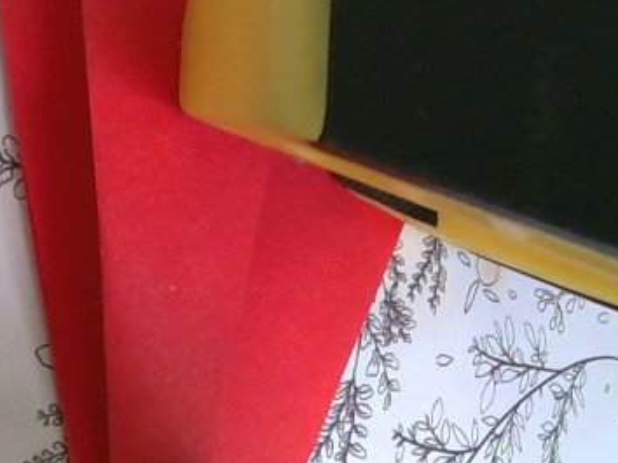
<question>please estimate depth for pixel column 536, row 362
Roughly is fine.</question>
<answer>Maybe 7 inches.</answer>
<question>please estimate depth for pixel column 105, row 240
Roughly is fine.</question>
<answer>Maybe 4 inches.</answer>
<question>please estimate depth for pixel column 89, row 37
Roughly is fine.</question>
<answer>Maybe 4 inches.</answer>
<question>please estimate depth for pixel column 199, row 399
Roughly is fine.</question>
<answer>Maybe 4 inches.</answer>
